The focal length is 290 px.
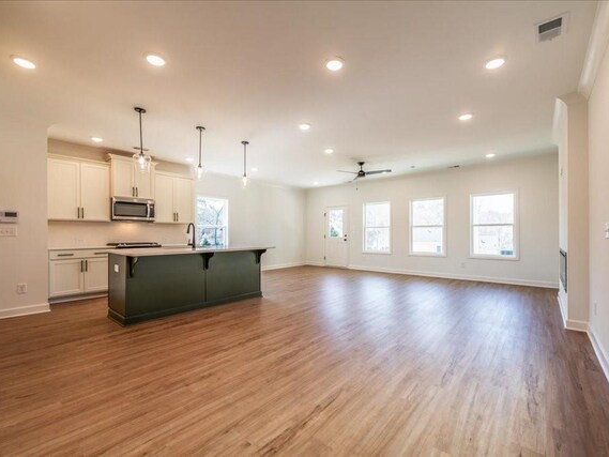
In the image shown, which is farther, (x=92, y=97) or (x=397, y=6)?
(x=92, y=97)

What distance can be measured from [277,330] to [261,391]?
1328mm

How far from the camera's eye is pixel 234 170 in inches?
291

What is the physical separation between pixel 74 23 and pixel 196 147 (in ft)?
10.6

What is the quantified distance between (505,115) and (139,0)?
434 centimetres

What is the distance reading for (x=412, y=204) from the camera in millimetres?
7941

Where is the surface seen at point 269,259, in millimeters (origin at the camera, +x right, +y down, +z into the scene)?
(-1113, 971, 9129)

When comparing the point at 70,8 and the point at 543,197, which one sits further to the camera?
the point at 543,197

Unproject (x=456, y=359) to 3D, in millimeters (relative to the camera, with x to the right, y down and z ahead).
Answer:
(1406, 1212, 2731)

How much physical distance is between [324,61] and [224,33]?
3.00ft

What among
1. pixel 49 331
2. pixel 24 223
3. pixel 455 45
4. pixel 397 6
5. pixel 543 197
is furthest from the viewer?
pixel 543 197

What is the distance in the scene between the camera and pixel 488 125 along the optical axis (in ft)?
14.4

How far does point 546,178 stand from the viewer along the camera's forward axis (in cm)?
603

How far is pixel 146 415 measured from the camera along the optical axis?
73.8 inches

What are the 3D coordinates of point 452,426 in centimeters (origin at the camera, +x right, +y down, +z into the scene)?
(90, 121, 180)

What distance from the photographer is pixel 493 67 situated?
285cm

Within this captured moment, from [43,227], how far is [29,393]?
3.02 m

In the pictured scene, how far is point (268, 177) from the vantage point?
826 centimetres

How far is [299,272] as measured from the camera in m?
8.53

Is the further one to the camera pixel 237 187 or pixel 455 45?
pixel 237 187

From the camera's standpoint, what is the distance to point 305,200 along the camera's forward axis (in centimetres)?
1049

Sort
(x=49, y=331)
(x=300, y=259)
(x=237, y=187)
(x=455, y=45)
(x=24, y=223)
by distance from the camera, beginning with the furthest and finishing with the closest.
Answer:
(x=300, y=259) → (x=237, y=187) → (x=24, y=223) → (x=49, y=331) → (x=455, y=45)

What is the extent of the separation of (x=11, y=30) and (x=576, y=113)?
5561 mm
